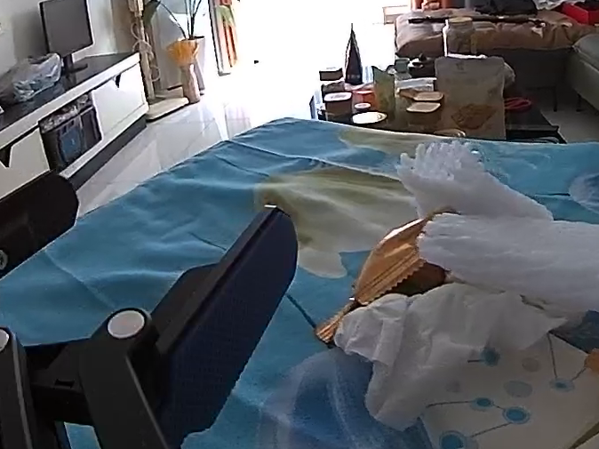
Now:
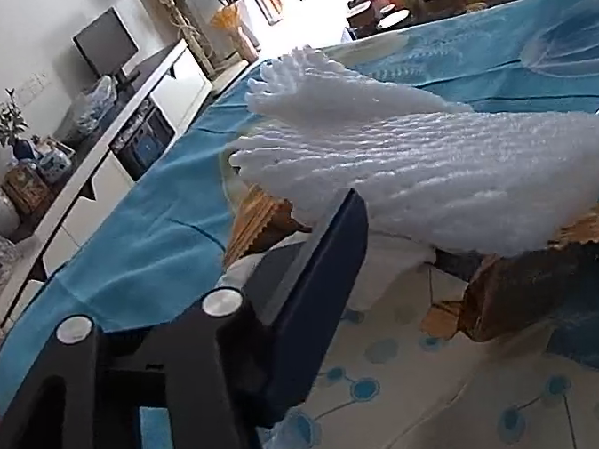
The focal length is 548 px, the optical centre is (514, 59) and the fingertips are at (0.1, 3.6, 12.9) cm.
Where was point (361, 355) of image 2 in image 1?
[501, 390]
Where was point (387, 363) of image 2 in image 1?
[528, 397]
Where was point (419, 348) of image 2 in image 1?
[553, 389]
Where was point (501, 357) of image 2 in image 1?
out of view
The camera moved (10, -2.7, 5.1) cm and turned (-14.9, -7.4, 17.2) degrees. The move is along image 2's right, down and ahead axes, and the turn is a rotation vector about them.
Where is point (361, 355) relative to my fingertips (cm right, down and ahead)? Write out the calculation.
Match in image 1: (501, 390)
Lens distortion: too large to triangulate
Depth by eye ≈ 15.4 cm
Right of the camera ≈ -5.0 cm
Down from the camera ≈ 9.6 cm
From the fingertips = (right, down, depth) - fingertips = (-5.0, 9.6, 15.4) - (0.1, 3.6, 12.9) = (-5.1, 6.0, 2.5) cm
Would the fingertips close on that exact spot? no
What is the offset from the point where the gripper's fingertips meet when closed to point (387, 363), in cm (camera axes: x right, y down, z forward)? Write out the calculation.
Match in image 1: (528, 397)
Lens distortion: too large to triangulate
Depth by eye ≈ 15.0 cm
Right of the camera ≈ -4.0 cm
Down from the camera ≈ 9.6 cm
From the fingertips = (right, down, depth) - fingertips = (-4.0, 9.6, 15.0) - (0.1, 3.6, 12.9) = (-4.1, 6.0, 2.1) cm
Would the fingertips close on that exact spot? no
